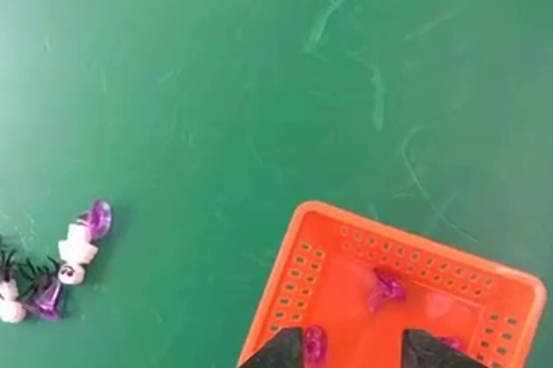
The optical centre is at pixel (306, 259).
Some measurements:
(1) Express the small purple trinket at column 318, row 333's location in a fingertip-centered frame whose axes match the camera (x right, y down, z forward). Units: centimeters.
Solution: [-0.3, 2.1, 17.4]
